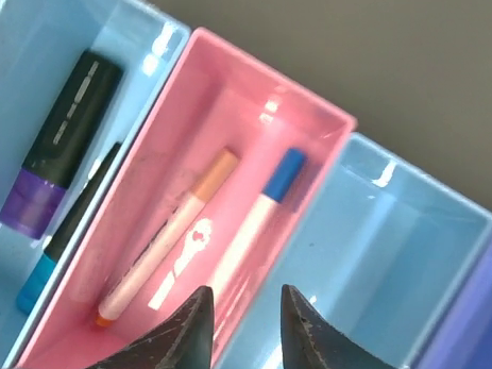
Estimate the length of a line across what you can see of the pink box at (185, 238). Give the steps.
Actual size ≈ 7.3 cm
Opposite edges: (107, 195), (262, 281)
Size in the image = √((262 − 107)² + (281 − 195)²) = 177 px
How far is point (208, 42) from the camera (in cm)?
16.5
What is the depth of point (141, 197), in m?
0.21
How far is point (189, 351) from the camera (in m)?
0.09
